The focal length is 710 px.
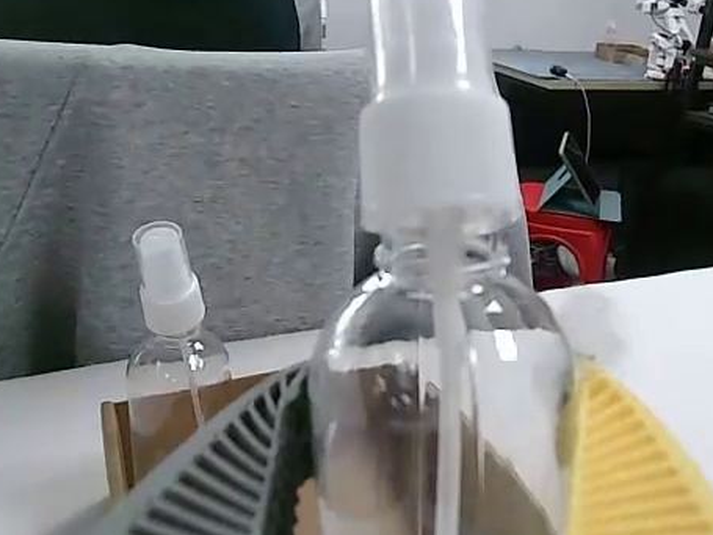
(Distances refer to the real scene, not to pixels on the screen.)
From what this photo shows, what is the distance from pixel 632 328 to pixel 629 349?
0.03 metres

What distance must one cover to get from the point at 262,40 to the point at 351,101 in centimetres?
26.2

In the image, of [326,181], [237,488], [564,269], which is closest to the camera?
[237,488]

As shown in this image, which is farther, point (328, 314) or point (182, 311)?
point (328, 314)

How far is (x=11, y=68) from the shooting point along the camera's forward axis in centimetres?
39.5

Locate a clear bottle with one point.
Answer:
[436, 372]

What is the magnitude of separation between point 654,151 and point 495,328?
2.15 meters

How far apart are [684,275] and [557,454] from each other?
0.55 metres

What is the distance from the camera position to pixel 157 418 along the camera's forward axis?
310 millimetres

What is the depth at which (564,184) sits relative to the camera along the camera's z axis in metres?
1.67

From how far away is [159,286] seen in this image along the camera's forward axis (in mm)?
285

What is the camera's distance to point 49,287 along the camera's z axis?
0.46 m

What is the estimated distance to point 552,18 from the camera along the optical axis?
2.48 m

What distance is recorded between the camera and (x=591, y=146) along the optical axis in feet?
6.53

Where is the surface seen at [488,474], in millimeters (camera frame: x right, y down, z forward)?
(19, 30, 103)

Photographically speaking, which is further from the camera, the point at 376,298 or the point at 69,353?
the point at 69,353

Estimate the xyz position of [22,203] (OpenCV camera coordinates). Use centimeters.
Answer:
(-19.5, -3.8, 42.9)

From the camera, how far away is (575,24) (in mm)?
2509
